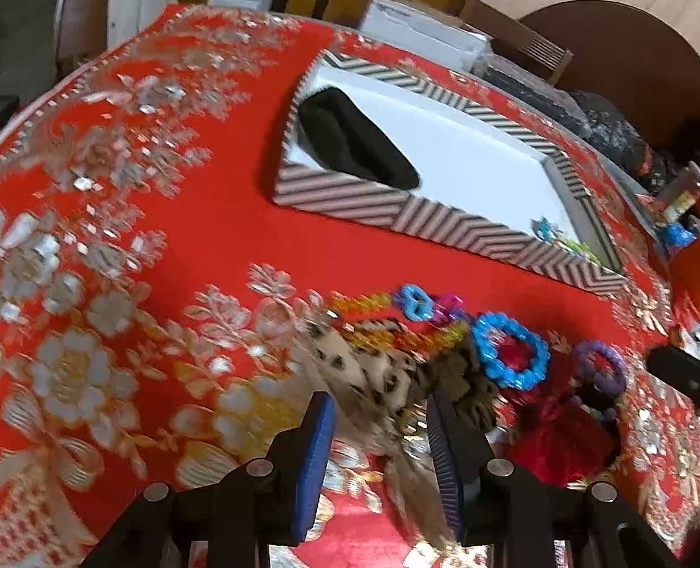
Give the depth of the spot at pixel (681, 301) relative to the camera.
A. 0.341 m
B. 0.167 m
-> A
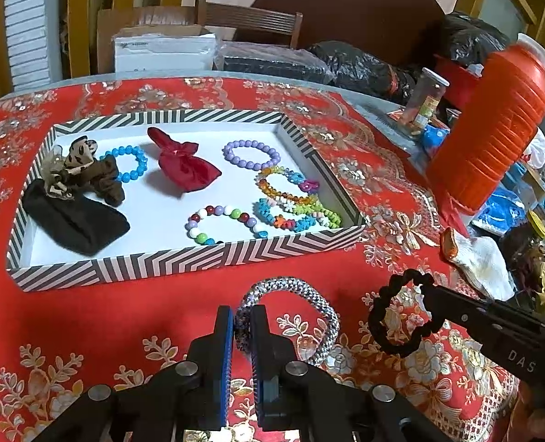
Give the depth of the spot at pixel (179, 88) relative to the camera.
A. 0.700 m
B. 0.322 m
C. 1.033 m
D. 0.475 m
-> D
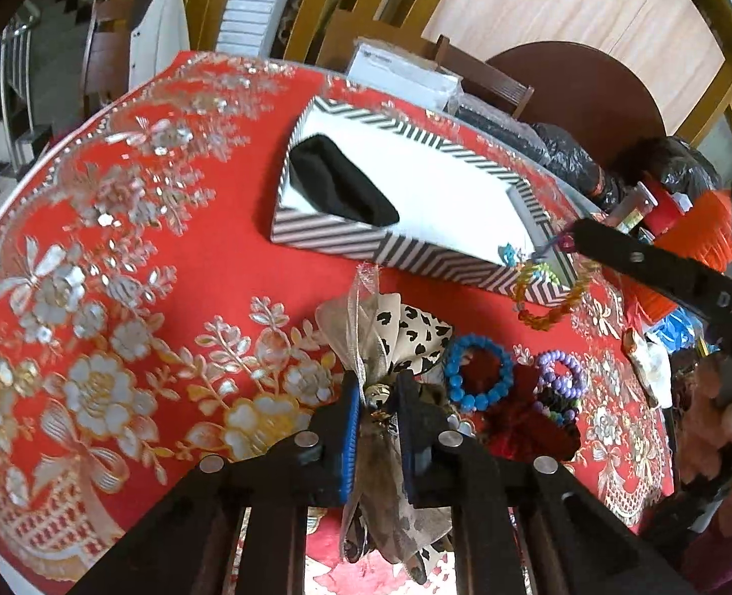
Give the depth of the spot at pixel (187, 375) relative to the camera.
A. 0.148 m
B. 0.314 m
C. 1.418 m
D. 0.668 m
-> A
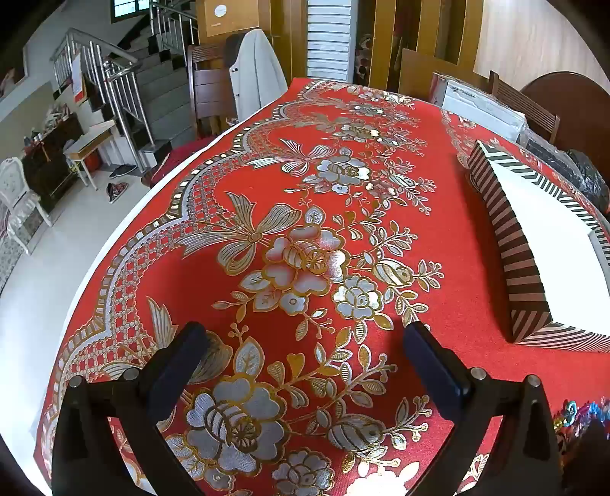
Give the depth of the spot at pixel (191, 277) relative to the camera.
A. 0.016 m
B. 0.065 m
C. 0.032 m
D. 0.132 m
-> D
